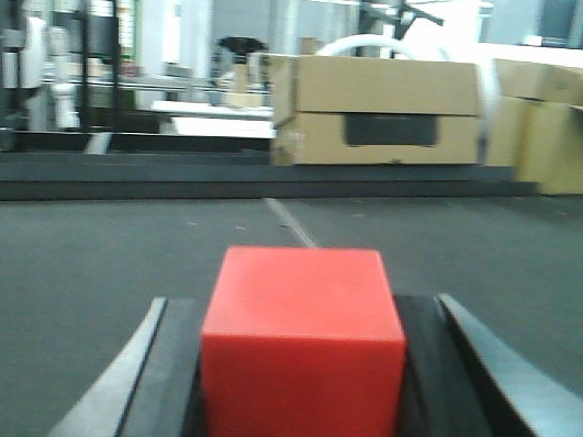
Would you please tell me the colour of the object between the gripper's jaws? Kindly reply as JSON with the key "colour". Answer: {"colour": "red"}
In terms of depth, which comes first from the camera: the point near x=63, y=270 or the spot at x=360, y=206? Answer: The point near x=63, y=270
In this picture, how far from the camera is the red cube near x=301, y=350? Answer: 0.089 m
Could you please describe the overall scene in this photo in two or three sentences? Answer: A gripper is at the bottom of the view, with a bright object between its dark jaws, above a wide dark surface. Further back there is a cluttered indoor area with some boxes and equipment, all somewhat blurred. Bright windows or panels line the background.
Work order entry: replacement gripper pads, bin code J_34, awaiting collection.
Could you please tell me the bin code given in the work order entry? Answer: Bin code J_34
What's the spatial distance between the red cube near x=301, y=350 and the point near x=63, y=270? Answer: 0.789 m
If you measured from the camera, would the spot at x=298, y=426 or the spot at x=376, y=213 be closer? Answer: The spot at x=298, y=426
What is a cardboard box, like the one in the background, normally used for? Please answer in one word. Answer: Storage
